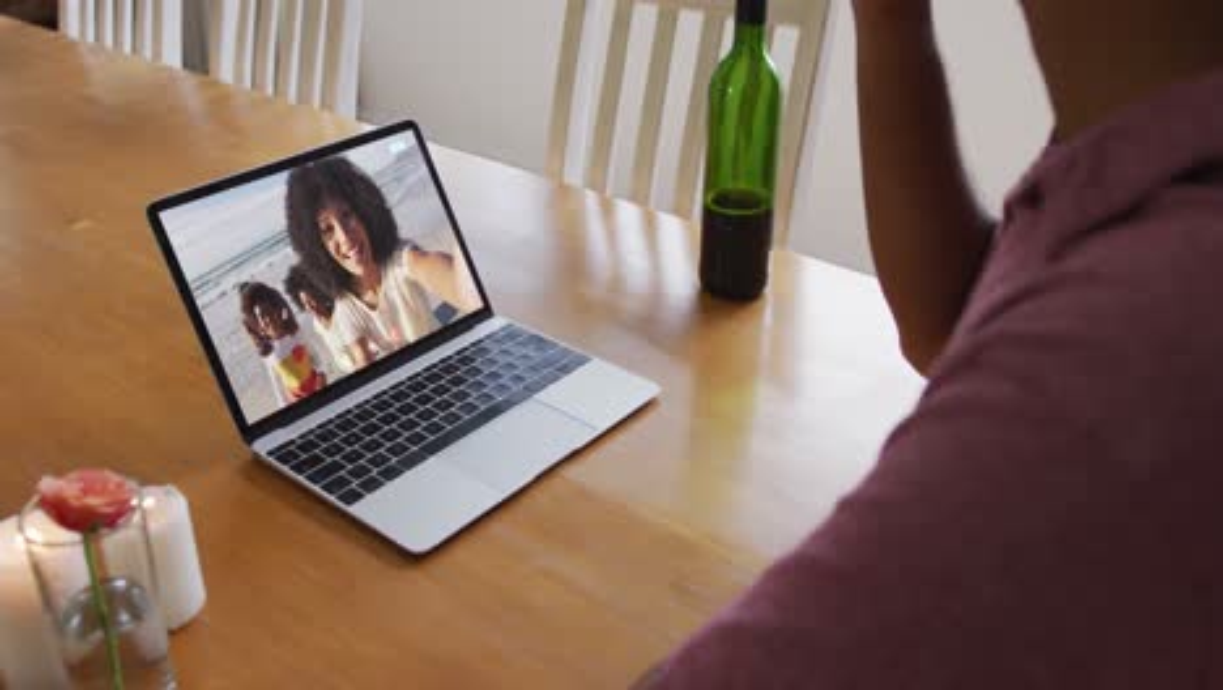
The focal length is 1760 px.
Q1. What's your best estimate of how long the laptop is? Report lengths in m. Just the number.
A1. 0.36

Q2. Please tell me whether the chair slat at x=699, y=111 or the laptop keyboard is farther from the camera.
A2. chair slat

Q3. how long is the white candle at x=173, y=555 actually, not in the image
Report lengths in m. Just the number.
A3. 0.10

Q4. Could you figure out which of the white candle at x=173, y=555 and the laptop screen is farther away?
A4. laptop screen

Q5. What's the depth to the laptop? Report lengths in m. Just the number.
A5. 1.48

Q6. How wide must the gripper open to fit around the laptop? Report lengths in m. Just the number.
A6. 0.25

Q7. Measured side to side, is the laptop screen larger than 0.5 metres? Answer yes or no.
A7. no

